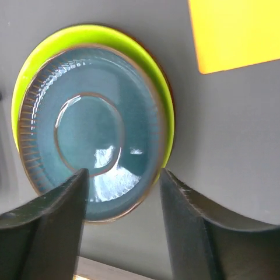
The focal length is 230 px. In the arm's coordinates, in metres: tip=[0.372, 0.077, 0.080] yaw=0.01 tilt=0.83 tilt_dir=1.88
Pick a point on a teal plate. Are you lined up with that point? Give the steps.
Teal plate: pixel (89, 131)
Going straight down, the gripper lands at: (138, 163)
Error right in the picture ≈ -0.048 m
Error up in the picture ≈ 0.024 m
Picture right, in the arm's axes = (cos(yaw), sin(yaw)) = (cos(0.01), sin(0.01)) = (1.000, 0.010)
Picture up, in the arm's axes = (-sin(yaw), cos(yaw)) = (-0.010, 1.000)
Move = error right × picture right + error up × picture up = -0.048 × (1.000, 0.010) + 0.024 × (-0.010, 1.000) = (-0.048, 0.024) m
Target = tip + move = (0.372, 0.077) + (-0.048, 0.024) = (0.324, 0.101) m
Distance to move = √((-0.048)² + 0.024²) = 0.054 m
Lined up (within 0.02 m)? 0.054 ≥ 0.02, so no
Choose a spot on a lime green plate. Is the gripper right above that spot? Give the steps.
Lime green plate: pixel (95, 32)
Going straight down, the gripper lands at: (138, 163)
Error right in the picture ≈ -0.034 m
Error up in the picture ≈ 0.101 m
Picture right, in the arm's axes = (cos(yaw), sin(yaw)) = (cos(0.01), sin(0.01)) = (1.000, 0.010)
Picture up, in the arm's axes = (-sin(yaw), cos(yaw)) = (-0.010, 1.000)
Move = error right × picture right + error up × picture up = -0.034 × (1.000, 0.010) + 0.101 × (-0.010, 1.000) = (-0.035, 0.101) m
Target = tip + move = (0.372, 0.077) + (-0.035, 0.101) = (0.337, 0.178) m
Distance to move = √((-0.035)² + 0.101²) = 0.107 m
Lined up (within 0.02 m)? 0.107 ≥ 0.02, so no
